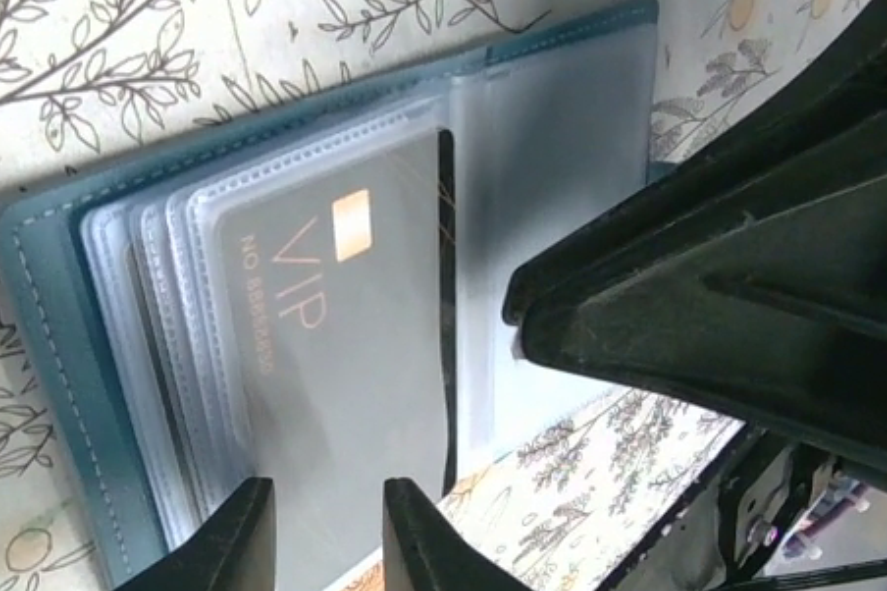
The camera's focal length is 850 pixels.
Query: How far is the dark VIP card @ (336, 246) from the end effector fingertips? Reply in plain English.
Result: I'd put it at 4.3 centimeters.
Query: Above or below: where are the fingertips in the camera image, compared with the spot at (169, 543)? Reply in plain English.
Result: The fingertips appear above the spot at (169, 543) in the camera image.
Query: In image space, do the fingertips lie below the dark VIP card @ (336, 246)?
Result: Yes.
